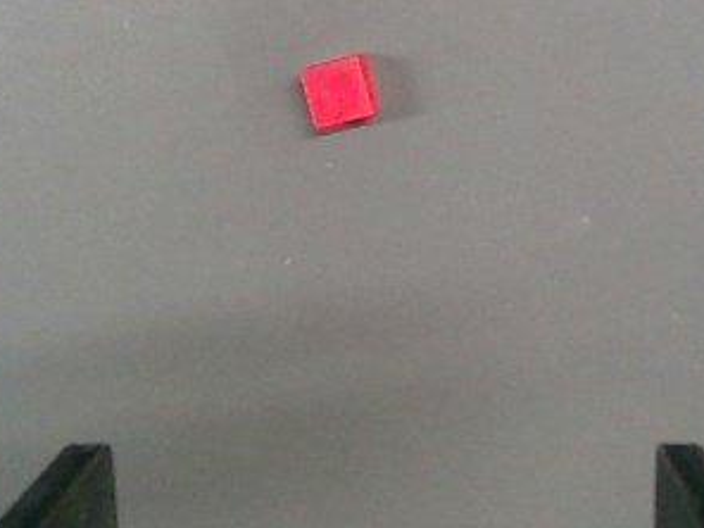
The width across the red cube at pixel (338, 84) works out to 0.04 metres.
